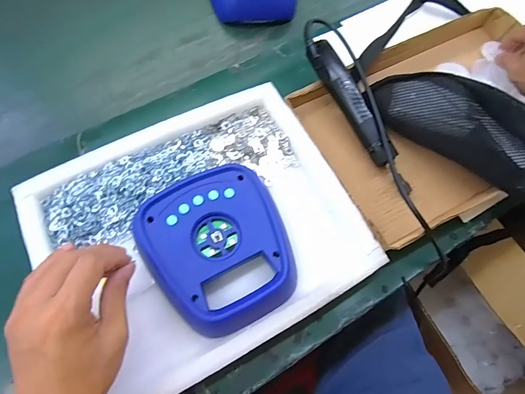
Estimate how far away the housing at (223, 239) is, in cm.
39.3
